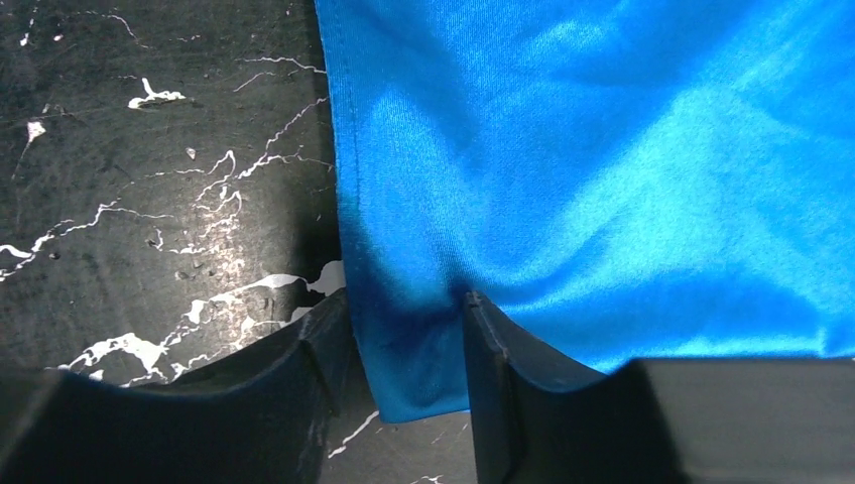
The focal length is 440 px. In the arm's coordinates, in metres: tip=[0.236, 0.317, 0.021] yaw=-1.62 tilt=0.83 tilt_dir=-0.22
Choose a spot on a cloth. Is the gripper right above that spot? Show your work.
Cloth: at (595, 146)
Where the gripper would land: (403, 296)
Offset right in the image ~ 0.070 m
Offset up in the image ~ 0.054 m
Image right, in the arm's axes = (cos(yaw), sin(yaw)) = (cos(-1.62), sin(-1.62)) = (-0.049, -0.999)
Image up, in the arm's axes = (-sin(yaw), cos(yaw)) = (0.999, -0.049)
Move = offset right * image right + offset up * image up = 0.070 * (-0.049, -0.999) + 0.054 * (0.999, -0.049) = (0.051, -0.073) m
New position = tip + move = (0.236, 0.317) + (0.051, -0.073) = (0.287, 0.244) m
Length of the move = sqrt(0.051**2 + (-0.073)**2) = 0.089 m
Lined up (within 0.02 m)? 0.089 >= 0.02, so no
